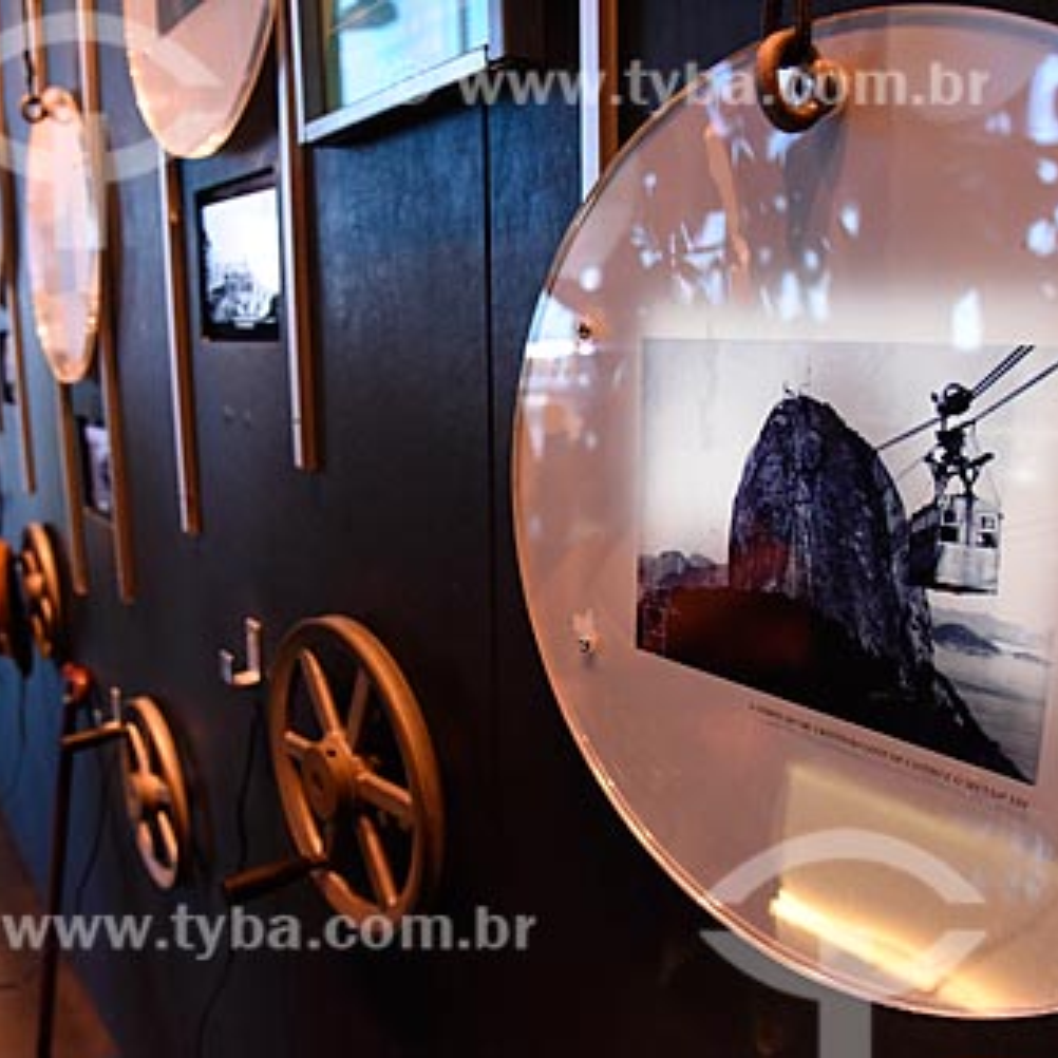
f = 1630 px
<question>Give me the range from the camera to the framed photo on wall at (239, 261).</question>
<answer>The distance from the camera to the framed photo on wall at (239, 261) is 1.75 m.</answer>
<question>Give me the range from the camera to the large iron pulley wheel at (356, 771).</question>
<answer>The distance from the camera to the large iron pulley wheel at (356, 771) is 1.55 m.</answer>
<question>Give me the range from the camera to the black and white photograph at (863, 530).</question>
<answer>The distance from the camera to the black and white photograph at (863, 530) is 1.02 m.</answer>
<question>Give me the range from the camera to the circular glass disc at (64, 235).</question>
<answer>The distance from the camera to the circular glass disc at (64, 235) is 2.32 m.</answer>
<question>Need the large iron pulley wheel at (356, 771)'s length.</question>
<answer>The true length of the large iron pulley wheel at (356, 771), not its pixel size, is 0.30 m.</answer>
